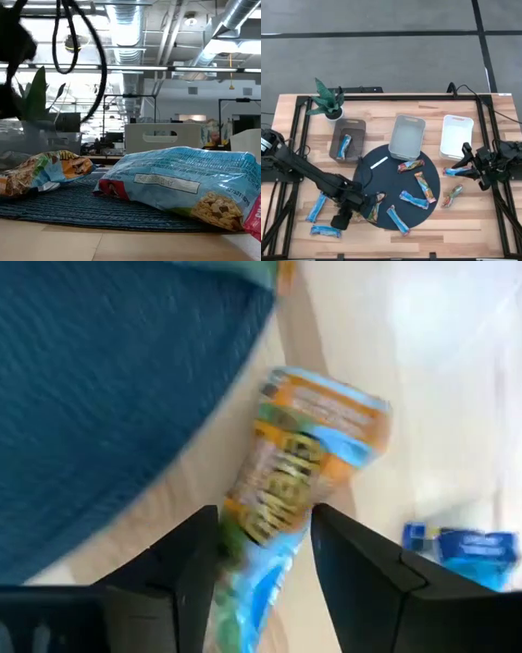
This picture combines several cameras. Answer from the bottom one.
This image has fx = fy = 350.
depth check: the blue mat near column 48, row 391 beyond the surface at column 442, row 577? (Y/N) Y.
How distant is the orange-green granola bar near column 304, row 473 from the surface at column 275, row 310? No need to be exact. 5 cm.
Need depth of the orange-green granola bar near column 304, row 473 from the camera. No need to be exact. 10 cm.
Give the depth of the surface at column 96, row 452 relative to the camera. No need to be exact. 10 cm.
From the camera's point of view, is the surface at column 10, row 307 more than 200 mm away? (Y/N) N.
